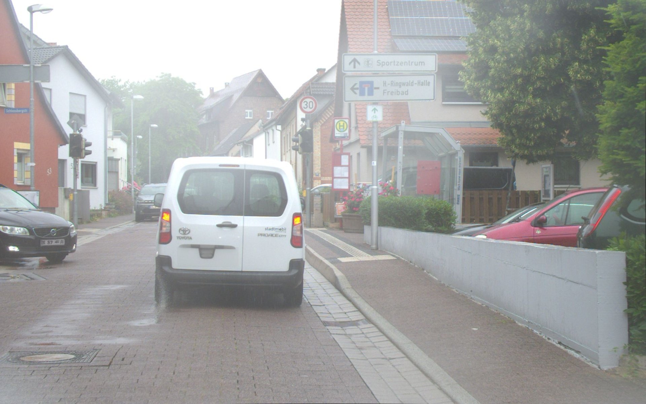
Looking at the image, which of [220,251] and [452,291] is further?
[452,291]

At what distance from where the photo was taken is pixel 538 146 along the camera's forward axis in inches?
989

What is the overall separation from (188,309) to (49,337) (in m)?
2.43

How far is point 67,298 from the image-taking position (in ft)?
47.2

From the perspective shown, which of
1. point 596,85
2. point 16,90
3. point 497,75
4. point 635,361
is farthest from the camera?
point 16,90

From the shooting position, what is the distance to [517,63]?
2470cm

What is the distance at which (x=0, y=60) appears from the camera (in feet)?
121

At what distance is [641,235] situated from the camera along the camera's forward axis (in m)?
10.8

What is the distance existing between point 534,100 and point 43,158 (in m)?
14.8

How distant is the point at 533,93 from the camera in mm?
24665

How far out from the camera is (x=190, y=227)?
13054 millimetres

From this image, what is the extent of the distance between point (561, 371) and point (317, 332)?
331 centimetres

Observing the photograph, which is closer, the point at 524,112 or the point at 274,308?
the point at 274,308

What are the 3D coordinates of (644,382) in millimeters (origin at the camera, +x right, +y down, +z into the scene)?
(2404, 1364, 8556)

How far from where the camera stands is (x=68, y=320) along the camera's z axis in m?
12.4

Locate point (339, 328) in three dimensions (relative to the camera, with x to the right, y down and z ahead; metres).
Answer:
(0.20, 1.34, 11.95)

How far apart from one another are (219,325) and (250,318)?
455 millimetres

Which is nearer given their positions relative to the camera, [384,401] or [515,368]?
[384,401]

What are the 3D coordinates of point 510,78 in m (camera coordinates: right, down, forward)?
(4.16, -2.60, 25.31)

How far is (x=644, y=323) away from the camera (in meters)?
8.78

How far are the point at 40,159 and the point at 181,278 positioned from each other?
27502 millimetres

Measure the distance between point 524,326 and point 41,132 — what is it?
3041cm

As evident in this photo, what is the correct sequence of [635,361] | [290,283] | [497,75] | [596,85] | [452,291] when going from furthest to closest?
[497,75], [596,85], [452,291], [290,283], [635,361]
